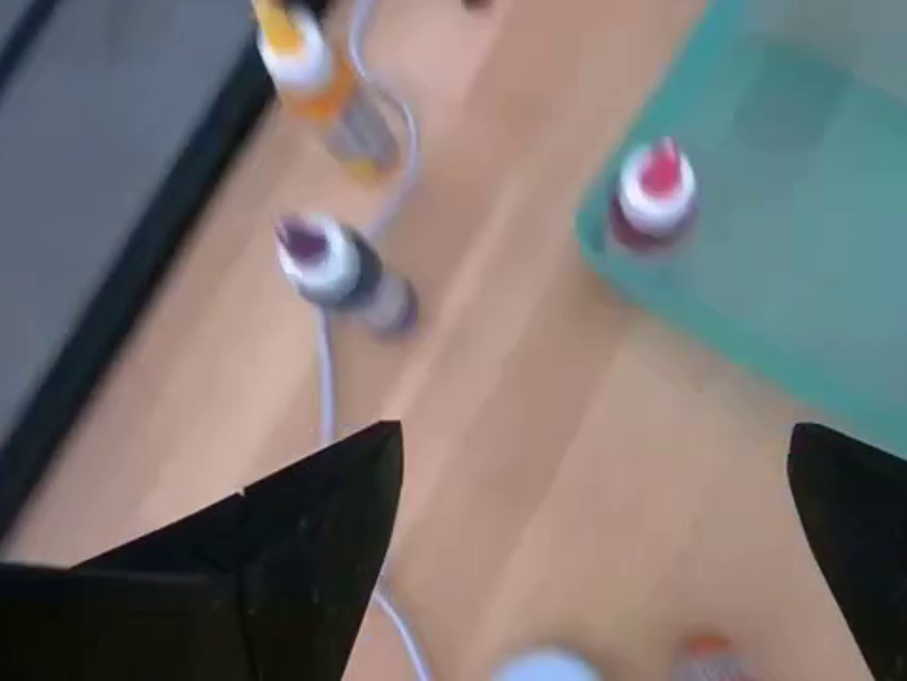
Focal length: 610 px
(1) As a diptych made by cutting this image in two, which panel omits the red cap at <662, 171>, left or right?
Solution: left
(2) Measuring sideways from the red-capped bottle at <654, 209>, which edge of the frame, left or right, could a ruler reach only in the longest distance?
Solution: left
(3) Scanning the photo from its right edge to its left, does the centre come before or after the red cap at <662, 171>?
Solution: after
